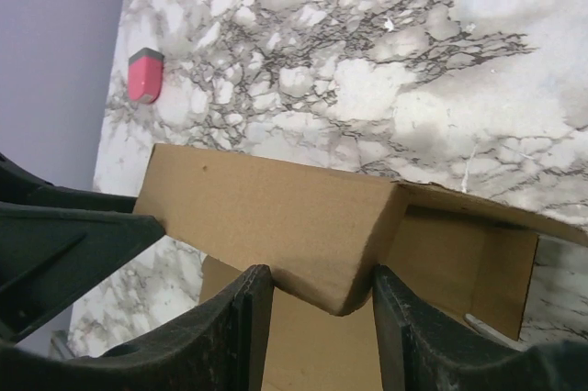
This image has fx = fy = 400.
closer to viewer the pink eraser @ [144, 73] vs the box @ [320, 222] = The box.
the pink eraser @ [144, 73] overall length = 58 millimeters.
